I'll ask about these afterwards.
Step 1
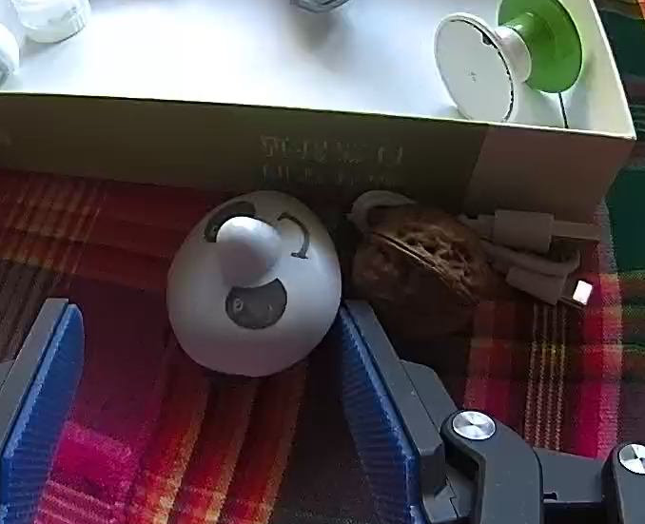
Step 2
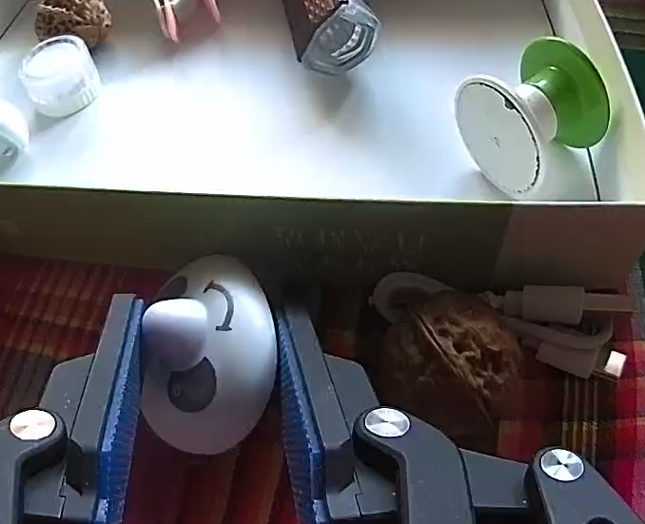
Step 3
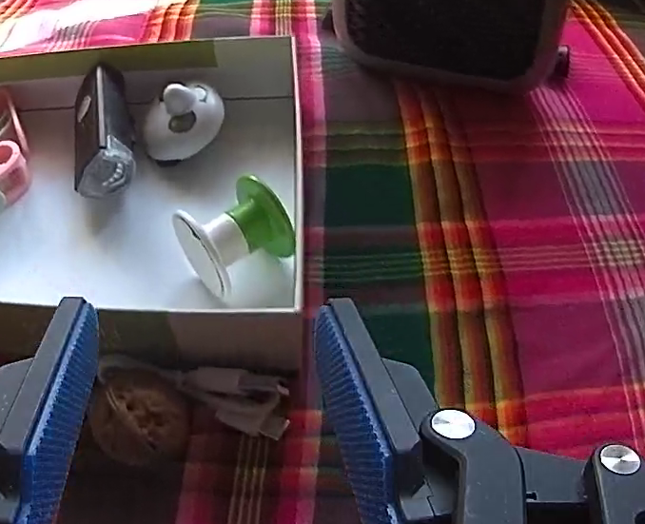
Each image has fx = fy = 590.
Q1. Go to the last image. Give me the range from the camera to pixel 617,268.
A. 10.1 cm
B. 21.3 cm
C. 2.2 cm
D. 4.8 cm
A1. B

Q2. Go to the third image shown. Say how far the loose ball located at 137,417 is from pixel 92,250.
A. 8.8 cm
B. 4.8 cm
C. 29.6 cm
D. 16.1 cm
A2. A

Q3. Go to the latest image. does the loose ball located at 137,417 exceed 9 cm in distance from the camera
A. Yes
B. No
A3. A

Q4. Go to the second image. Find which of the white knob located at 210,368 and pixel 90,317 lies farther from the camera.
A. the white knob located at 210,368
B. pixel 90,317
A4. B

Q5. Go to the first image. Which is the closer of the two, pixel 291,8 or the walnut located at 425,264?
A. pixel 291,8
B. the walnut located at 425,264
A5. B

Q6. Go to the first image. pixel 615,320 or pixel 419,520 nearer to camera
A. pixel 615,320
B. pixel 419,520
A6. B

